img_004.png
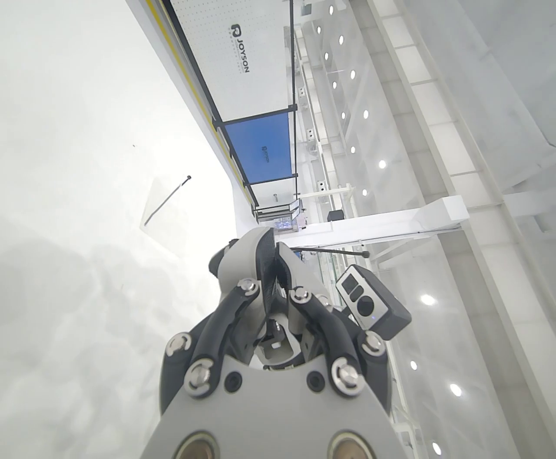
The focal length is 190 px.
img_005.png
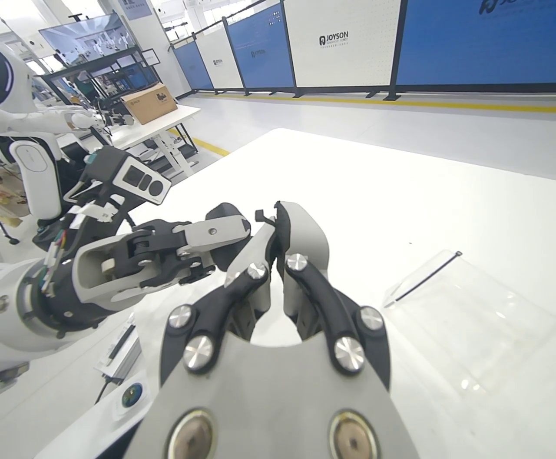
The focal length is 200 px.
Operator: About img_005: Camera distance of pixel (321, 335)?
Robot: about 0.2 ft
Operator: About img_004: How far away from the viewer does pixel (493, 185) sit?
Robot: about 9.8 ft
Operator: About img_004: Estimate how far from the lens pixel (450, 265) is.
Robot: about 10.7 ft
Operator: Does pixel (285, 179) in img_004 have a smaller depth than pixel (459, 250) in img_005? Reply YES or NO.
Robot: NO
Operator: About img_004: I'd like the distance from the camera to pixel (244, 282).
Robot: about 0.3 ft
